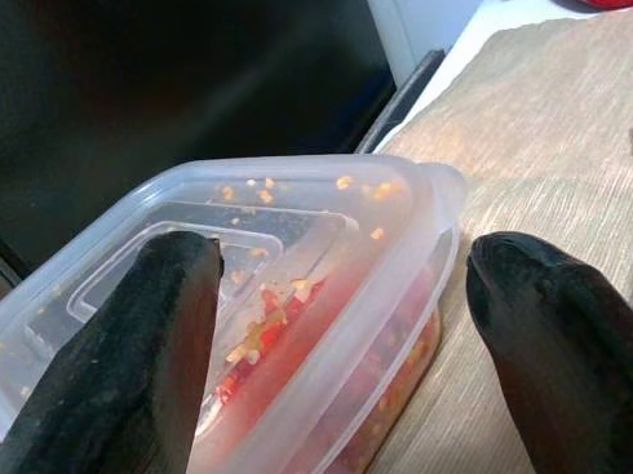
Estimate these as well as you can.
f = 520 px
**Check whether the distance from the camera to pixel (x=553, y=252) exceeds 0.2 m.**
No

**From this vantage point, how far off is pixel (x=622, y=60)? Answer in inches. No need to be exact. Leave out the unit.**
11

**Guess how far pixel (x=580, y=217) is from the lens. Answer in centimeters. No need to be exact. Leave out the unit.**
20

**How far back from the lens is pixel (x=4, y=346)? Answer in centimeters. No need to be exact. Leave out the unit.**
21

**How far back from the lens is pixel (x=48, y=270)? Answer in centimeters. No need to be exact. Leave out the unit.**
24

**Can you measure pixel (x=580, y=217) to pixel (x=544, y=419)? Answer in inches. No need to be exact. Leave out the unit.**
6

